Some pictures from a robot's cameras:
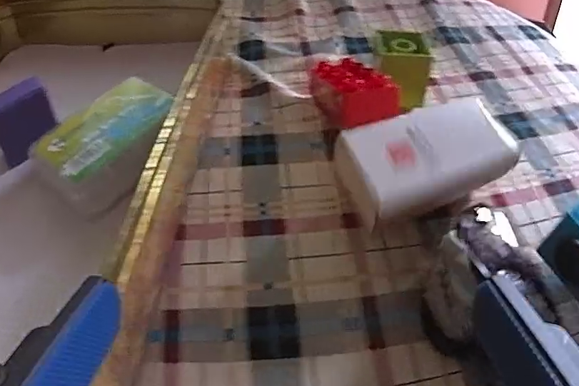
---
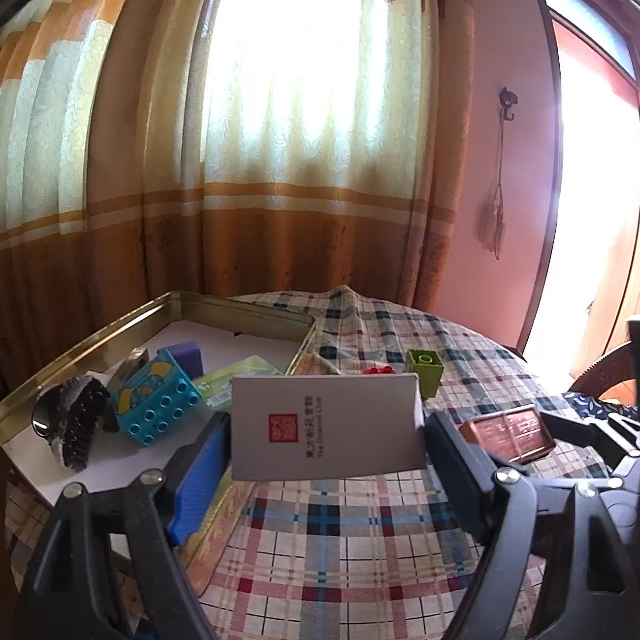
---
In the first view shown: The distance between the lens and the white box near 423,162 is 17.3 centimetres.
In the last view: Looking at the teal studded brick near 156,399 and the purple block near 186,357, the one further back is the purple block.
